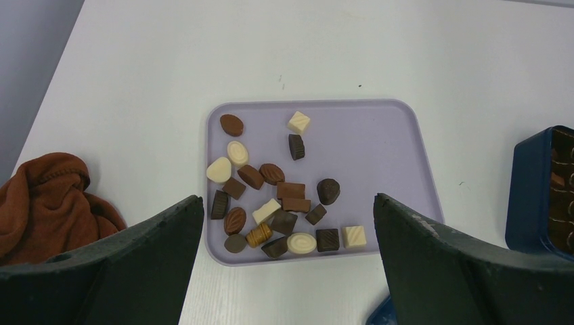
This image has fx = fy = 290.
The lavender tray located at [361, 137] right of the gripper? yes
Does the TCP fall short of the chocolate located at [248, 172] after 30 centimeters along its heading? no
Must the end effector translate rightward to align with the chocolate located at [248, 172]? no
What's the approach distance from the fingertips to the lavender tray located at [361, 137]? Looks like 21.9 centimeters.
